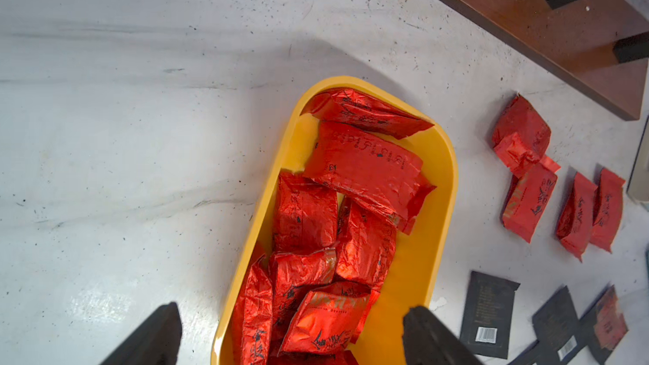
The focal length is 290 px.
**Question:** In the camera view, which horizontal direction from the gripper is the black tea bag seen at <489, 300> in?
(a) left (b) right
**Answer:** (b)

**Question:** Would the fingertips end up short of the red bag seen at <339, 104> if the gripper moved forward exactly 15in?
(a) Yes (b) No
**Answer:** (b)

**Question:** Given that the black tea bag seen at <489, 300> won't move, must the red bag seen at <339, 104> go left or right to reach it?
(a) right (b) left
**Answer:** (a)

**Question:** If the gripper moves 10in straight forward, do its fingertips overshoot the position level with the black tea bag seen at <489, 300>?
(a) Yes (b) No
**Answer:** (a)

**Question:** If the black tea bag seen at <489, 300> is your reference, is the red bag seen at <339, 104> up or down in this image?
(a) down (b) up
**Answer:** (b)

